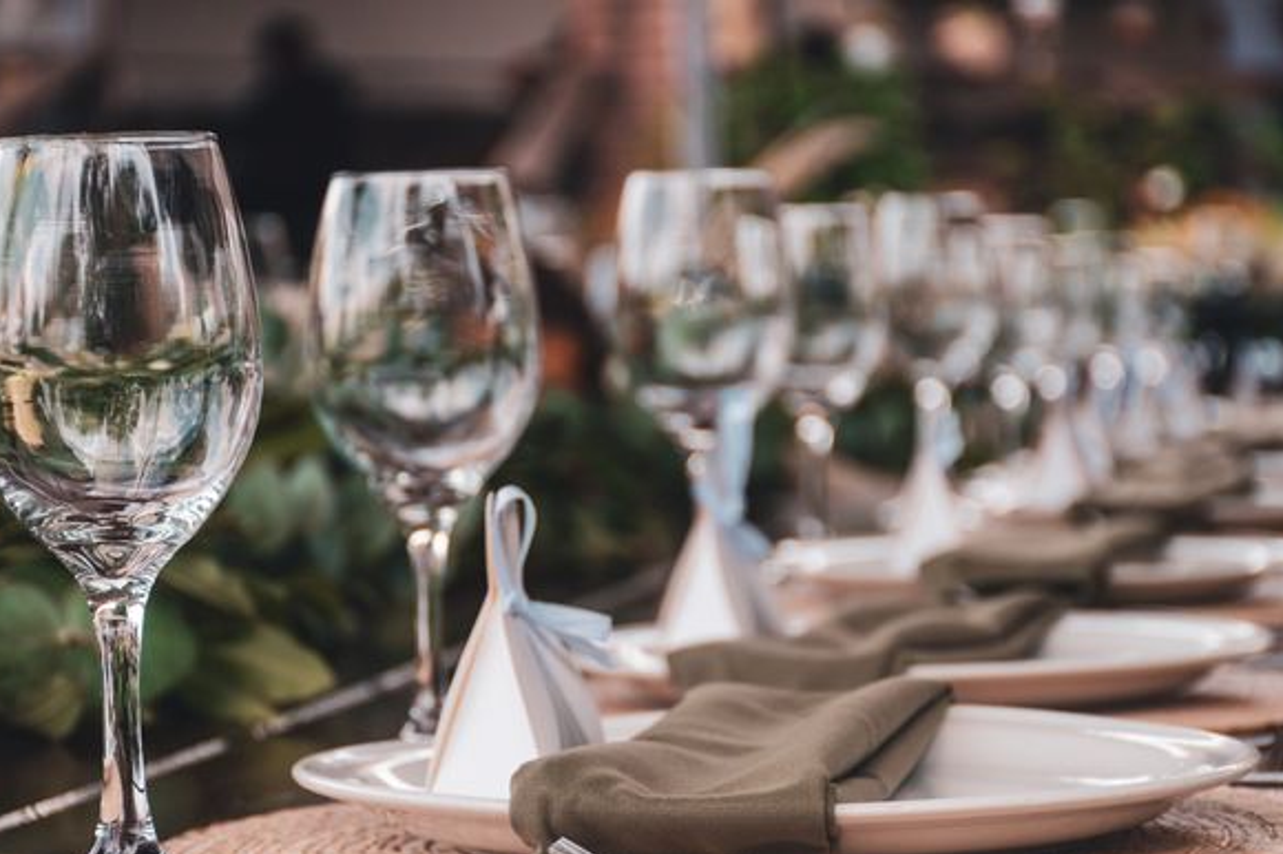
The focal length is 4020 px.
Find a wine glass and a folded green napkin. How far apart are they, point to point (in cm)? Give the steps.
Wine glass: at (111, 432), depth ≈ 103.0 cm
Folded green napkin: at (726, 786), depth ≈ 106.5 cm
Offset across the image ≈ 18.4 cm
Depth offset = 106.5 - 103.0 = 3.5 cm
Total distance = √(offset across the image² + depth offset²) = √(18.4² + 3.5²) = 18.7 cm
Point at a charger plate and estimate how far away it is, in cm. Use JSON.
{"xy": [916, 824], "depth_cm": 104.1}
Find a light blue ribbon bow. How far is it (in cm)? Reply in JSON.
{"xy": [512, 582], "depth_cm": 115.5}
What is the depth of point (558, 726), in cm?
114.7
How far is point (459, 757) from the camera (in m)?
1.14
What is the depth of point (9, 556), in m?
1.47
